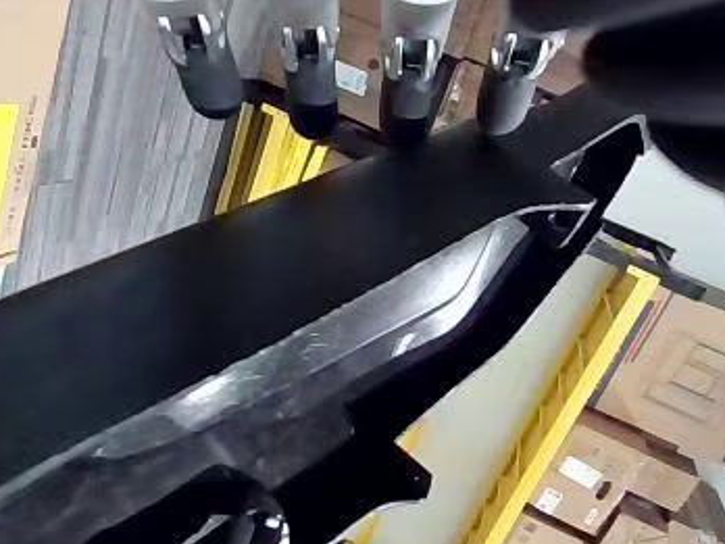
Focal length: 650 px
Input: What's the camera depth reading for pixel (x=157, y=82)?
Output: 60.1 inches
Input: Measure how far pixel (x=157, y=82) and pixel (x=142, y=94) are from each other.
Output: 2.1 inches
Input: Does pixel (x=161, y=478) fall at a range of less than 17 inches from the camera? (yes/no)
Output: yes
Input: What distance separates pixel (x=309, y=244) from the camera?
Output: 6.3 inches
